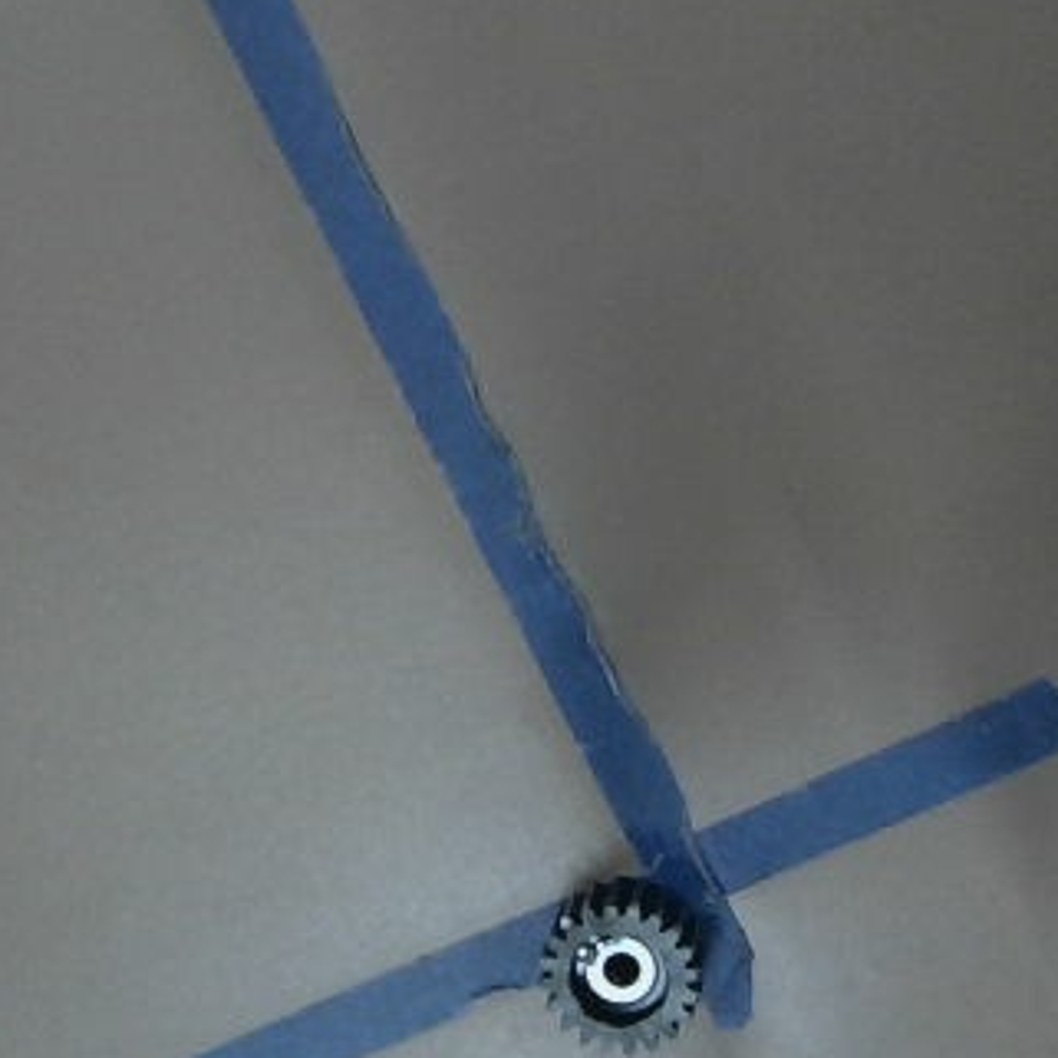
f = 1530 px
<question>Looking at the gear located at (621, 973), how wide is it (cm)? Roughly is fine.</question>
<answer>About 2 centimeters, judging by the image.</answer>
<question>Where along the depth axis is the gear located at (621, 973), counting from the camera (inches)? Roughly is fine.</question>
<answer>Somewhere near 8 inches.</answer>
